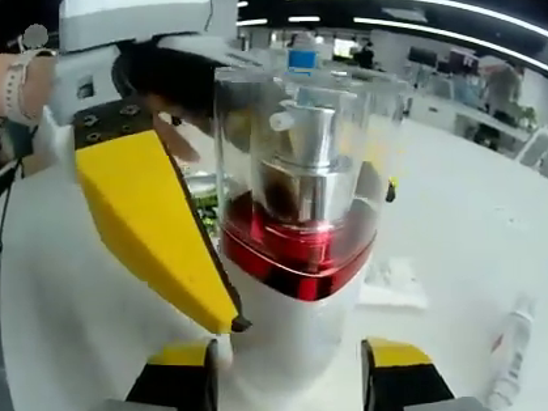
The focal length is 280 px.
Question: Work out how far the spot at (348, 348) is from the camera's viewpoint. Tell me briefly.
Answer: The spot at (348, 348) sits about 17.0 cm away.

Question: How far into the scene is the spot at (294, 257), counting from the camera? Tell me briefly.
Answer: That's 6.3 cm.

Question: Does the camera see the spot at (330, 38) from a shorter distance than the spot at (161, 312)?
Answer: Nope.

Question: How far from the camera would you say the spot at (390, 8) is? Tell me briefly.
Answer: 375.8 cm.

